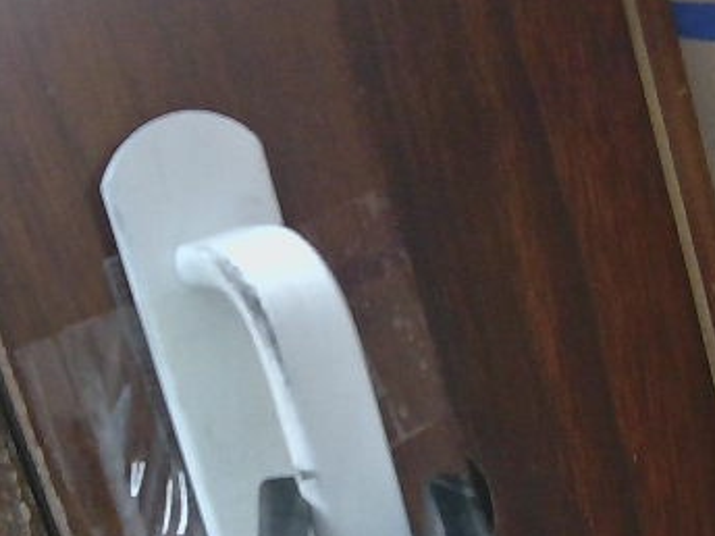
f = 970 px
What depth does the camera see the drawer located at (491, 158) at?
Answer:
approx. 247 mm
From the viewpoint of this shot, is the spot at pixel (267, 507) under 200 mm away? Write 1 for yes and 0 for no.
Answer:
1
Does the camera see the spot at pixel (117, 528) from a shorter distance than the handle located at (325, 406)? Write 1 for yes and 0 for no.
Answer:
0
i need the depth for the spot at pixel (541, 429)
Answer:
approx. 258 mm
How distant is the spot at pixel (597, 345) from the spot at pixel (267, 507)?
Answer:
approx. 144 mm
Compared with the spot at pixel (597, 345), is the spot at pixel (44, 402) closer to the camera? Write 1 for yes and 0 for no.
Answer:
1
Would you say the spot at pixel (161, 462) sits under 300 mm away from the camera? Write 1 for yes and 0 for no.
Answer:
1
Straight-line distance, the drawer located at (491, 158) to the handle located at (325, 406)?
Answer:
approx. 116 mm
